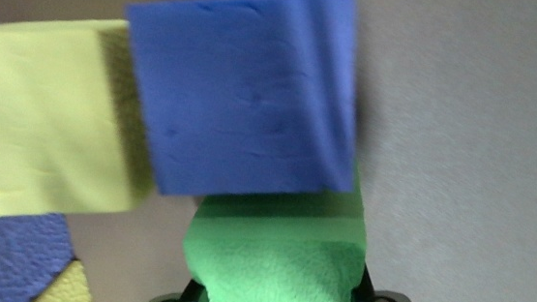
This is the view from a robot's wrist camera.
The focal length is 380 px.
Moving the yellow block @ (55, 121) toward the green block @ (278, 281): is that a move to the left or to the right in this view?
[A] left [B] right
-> B
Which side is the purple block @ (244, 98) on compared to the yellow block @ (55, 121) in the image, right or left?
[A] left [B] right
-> B
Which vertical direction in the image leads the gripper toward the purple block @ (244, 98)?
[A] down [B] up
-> B
